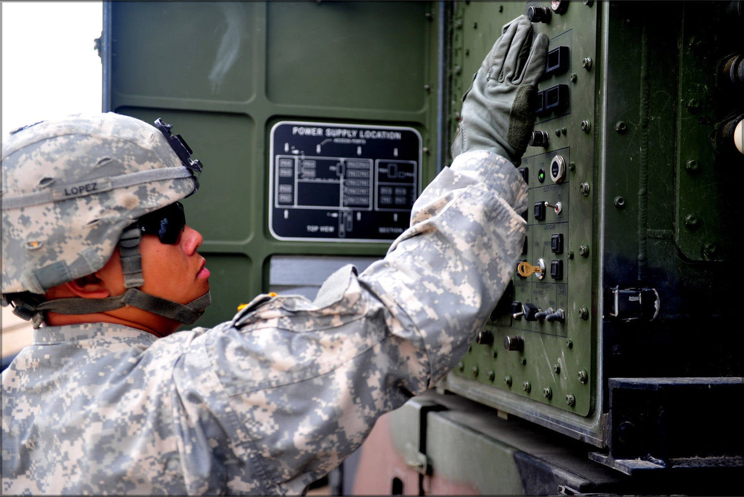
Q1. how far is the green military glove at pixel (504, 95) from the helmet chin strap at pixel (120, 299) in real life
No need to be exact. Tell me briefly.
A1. 0.5 metres or so.

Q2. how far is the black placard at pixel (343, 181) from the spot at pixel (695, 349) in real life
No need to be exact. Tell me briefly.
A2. 0.8 metres or so.

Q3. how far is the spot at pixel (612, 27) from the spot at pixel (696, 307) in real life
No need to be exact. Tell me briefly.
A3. 0.4 metres or so.

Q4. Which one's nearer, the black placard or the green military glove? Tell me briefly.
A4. The green military glove.

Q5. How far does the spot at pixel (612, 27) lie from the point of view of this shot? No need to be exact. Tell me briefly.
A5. Roughly 1.3 metres from the viewpoint.

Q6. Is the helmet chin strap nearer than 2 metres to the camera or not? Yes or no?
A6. yes

